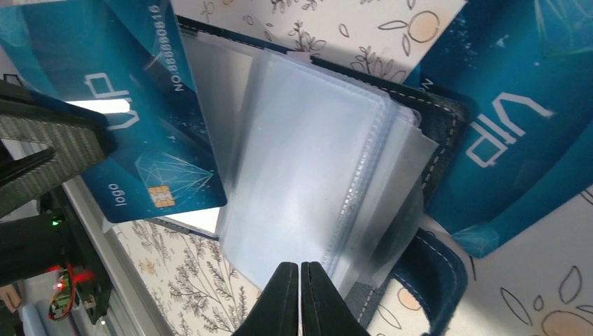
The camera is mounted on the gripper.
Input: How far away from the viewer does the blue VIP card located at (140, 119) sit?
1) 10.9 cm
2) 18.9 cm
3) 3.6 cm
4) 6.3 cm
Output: 1
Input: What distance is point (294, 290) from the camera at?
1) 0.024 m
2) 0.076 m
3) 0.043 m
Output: 2
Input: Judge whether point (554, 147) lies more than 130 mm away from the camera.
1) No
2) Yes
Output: 1
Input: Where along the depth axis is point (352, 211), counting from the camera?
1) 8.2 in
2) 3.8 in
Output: 2
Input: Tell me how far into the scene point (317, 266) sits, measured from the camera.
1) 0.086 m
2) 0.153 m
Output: 1
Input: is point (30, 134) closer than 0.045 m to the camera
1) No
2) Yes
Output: 1
